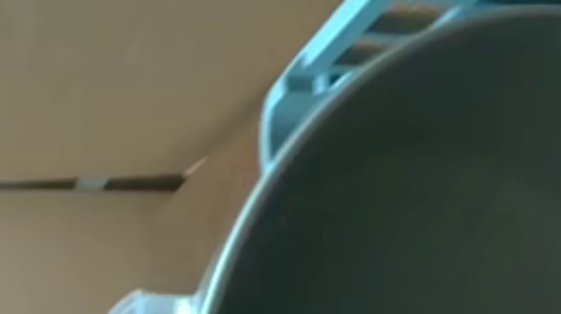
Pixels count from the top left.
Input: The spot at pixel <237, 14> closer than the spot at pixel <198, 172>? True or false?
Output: true
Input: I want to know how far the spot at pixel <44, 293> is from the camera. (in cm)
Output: 118.5 centimetres
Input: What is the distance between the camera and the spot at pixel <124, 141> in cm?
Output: 78.0 centimetres
